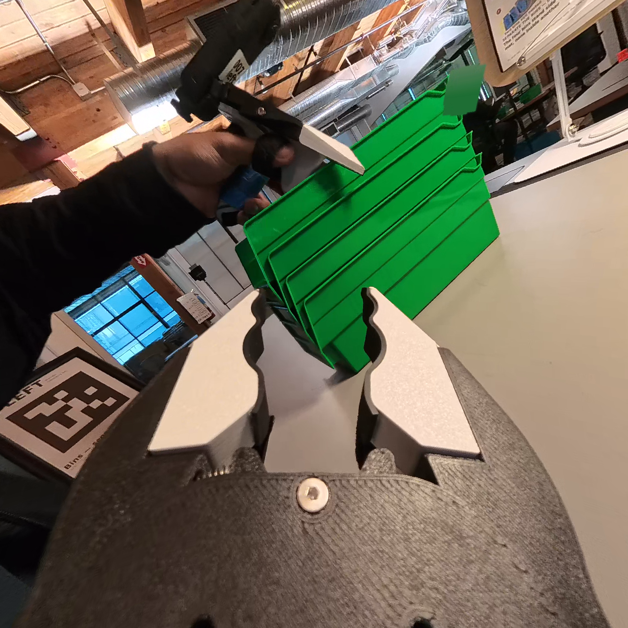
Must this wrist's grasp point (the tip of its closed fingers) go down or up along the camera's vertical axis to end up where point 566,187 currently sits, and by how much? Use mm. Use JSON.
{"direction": "up", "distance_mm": 146}

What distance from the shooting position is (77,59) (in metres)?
2.41

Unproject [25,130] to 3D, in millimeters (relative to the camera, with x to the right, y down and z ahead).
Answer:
(-2430, -1541, 2215)

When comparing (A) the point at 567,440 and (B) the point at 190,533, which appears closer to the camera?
(B) the point at 190,533

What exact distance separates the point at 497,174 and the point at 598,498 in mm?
686

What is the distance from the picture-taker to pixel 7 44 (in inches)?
79.60

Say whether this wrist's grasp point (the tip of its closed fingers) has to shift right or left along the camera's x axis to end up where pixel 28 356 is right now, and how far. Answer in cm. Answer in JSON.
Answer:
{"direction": "left", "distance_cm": 32.8}

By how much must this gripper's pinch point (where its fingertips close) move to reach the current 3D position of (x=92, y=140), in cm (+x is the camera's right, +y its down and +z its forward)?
(-212.1, -164.7, 237.0)

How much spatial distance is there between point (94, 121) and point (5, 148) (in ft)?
2.47

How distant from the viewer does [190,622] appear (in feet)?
0.12

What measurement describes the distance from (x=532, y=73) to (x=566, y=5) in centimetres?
583.3

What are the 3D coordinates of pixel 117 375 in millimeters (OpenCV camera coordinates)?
(-513, 161, 688)

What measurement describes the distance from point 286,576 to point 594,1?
0.67m

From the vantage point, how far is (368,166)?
262 mm

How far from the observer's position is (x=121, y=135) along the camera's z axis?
2.68 meters

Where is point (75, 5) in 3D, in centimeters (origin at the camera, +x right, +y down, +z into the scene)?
(-187.5, -242.9, 207.4)

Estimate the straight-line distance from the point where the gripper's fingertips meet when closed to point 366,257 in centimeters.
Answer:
13.5

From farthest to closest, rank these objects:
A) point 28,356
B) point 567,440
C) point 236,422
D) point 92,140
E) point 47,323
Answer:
point 92,140
point 47,323
point 28,356
point 567,440
point 236,422

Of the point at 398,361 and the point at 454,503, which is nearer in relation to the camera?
the point at 454,503

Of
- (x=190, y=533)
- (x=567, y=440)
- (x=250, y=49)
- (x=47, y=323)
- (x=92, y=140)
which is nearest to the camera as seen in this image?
(x=190, y=533)

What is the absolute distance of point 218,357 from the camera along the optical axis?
8.6cm

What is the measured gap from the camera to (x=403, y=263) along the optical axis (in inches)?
11.23

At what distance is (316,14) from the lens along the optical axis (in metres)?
2.60

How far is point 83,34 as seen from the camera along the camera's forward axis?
89.41 inches

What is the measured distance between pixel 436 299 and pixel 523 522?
281mm

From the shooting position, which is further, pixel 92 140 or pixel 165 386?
pixel 92 140

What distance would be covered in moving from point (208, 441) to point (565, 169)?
0.56m
